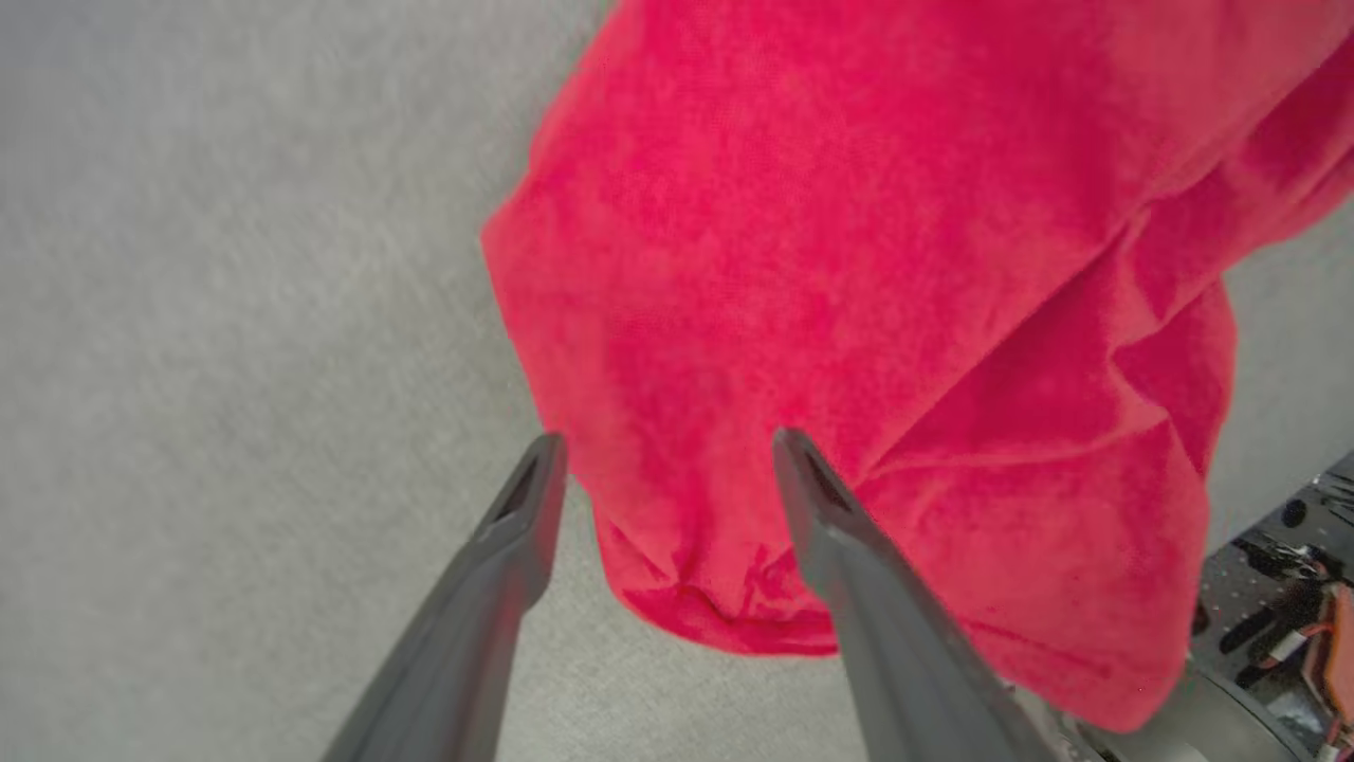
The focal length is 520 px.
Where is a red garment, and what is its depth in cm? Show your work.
Position in the image: (876, 220)
Edge pixels: (523, 364), (1231, 364)
Size in the image = 1231 - 523 = 708 px
Actual size: about 22.3 cm
Depth = focal length * actual size / size in the image = 520 * 22.3 / 708 = 16.4 cm
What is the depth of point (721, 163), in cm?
14.6
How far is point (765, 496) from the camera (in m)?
0.157
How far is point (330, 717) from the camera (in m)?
0.194
